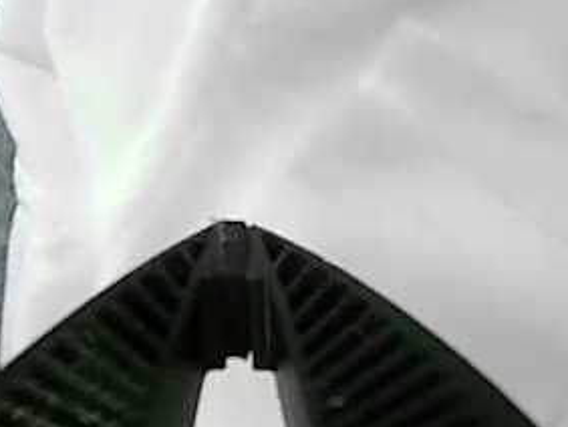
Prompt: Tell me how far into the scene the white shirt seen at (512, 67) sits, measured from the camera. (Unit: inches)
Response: About 5.9 inches.

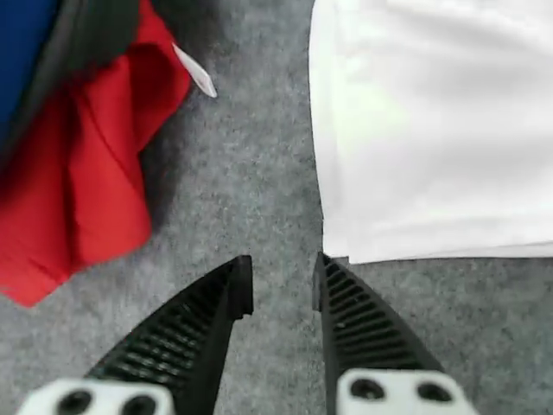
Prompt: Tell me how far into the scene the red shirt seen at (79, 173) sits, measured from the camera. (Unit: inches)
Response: About 5.2 inches.

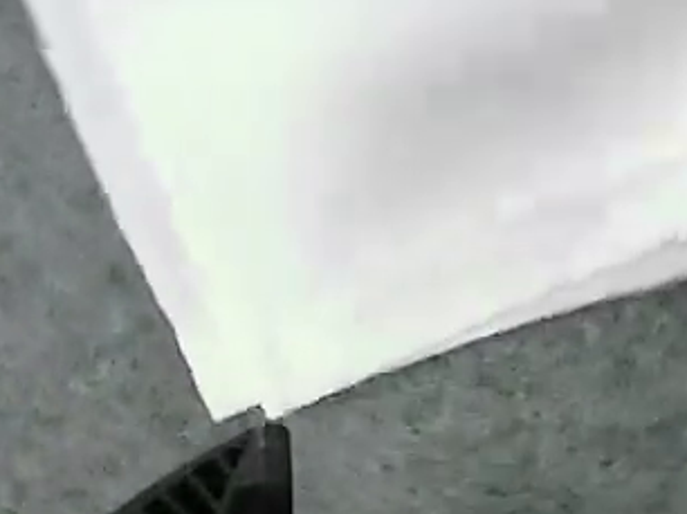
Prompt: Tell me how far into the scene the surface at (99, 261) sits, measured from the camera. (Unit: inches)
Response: About 6.4 inches.

